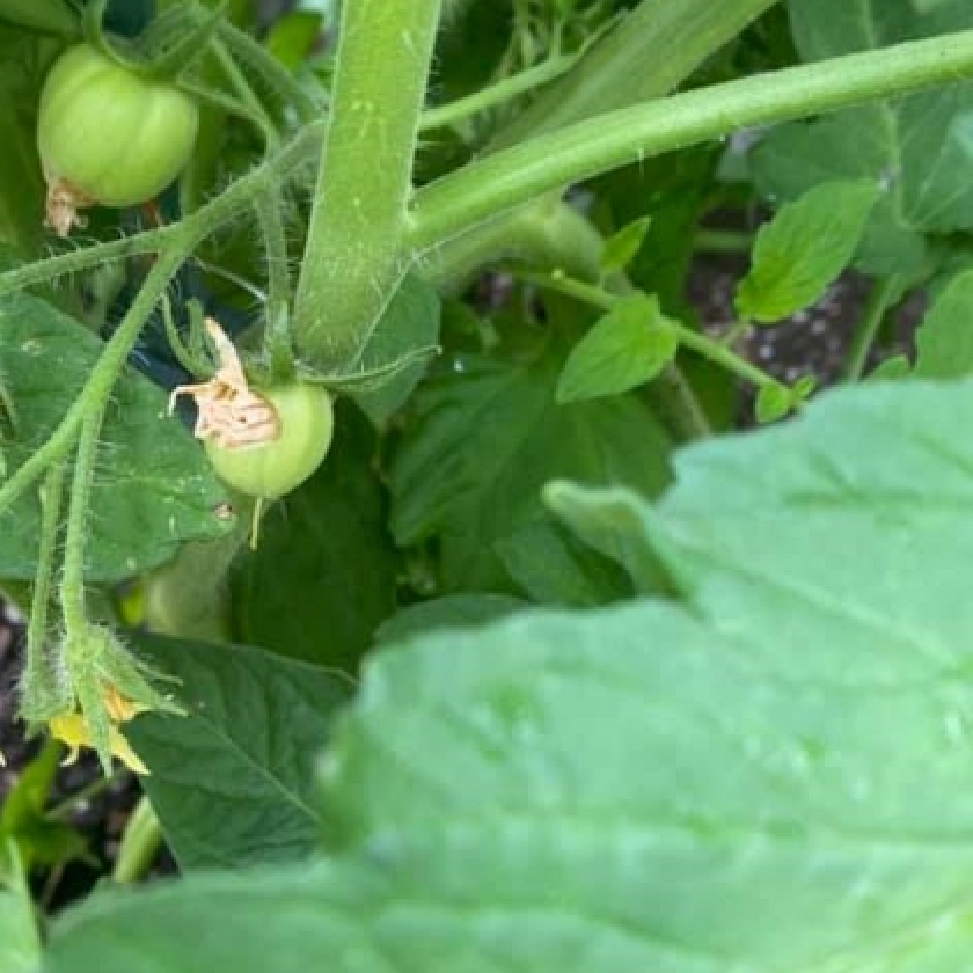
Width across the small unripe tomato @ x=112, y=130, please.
about 2.1 centimetres
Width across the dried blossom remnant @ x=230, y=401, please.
about 1.1 centimetres
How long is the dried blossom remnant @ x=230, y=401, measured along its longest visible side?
about 1.6 centimetres
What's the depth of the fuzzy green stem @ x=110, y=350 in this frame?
about 36.7 centimetres
